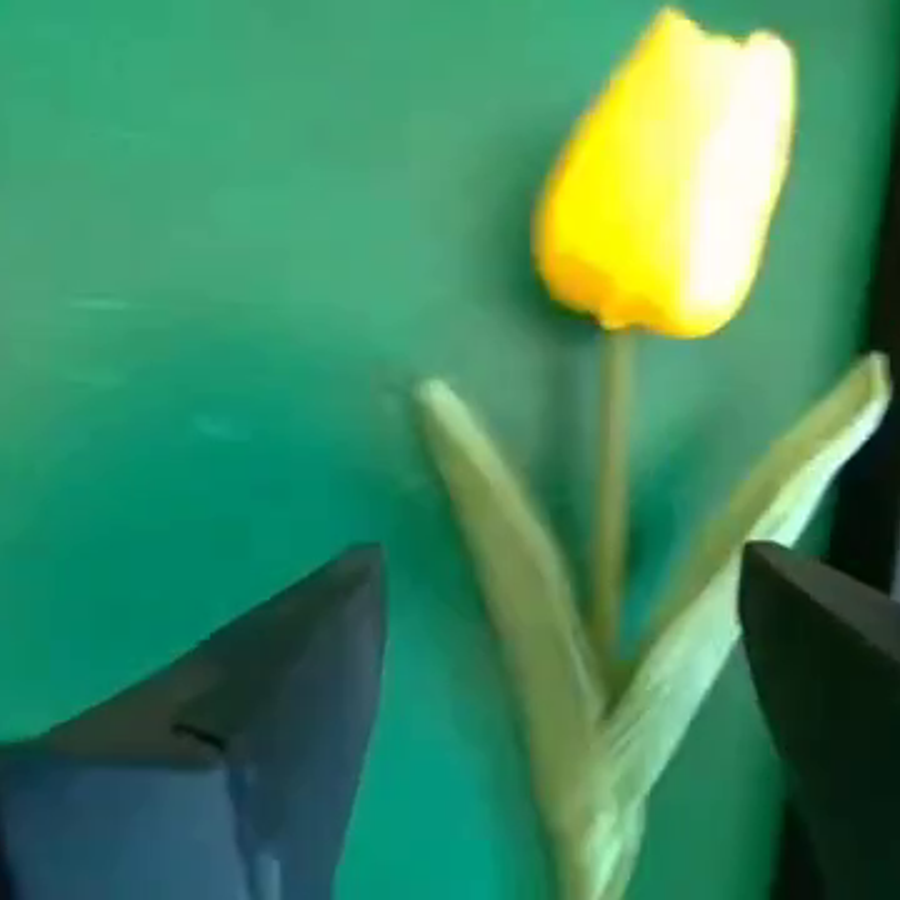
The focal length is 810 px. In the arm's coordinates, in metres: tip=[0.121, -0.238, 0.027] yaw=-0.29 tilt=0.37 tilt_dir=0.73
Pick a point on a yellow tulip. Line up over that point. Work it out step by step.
Yellow tulip: pixel (666, 183)
Going straight down, the gripper lands at: (526, 556)
Error right in the picture ≈ 0.017 m
Error up in the picture ≈ 0.056 m
Picture right, in the arm's axes = (cos(yaw), sin(yaw)) = (cos(-0.29), sin(-0.29)) = (0.958, -0.286)
Picture up, in the arm's axes = (-sin(yaw), cos(yaw)) = (0.286, 0.958)
Move = error right × picture right + error up × picture up = 0.017 × (0.958, -0.286) + 0.056 × (0.286, 0.958) = (0.032, 0.049) m
New position = tip + move = (0.121, -0.238) + (0.032, 0.049) = (0.153, -0.189) m
Distance to move = √(0.032² + 0.049²) = 0.059 m
Lined up before moving (within 0.02 m)? 0.059 ≥ 0.02, so no
